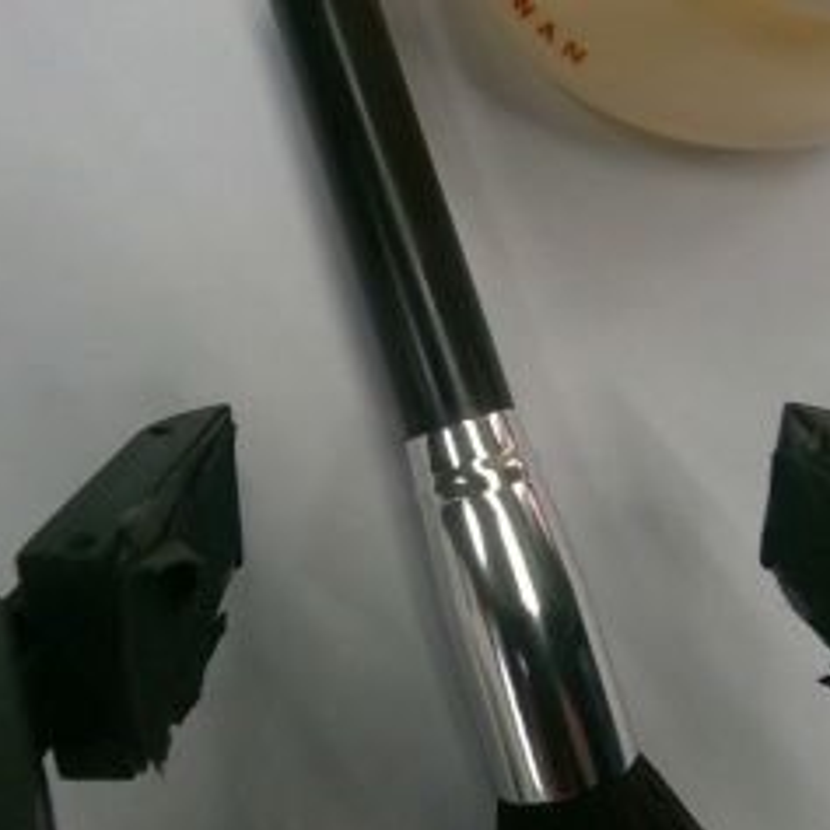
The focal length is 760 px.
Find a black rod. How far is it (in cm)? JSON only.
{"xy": [436, 341], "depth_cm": 10.6}
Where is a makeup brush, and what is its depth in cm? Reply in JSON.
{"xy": [579, 789], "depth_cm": 9.7}
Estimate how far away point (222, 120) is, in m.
0.122
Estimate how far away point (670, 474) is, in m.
0.122
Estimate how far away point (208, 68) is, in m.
0.123
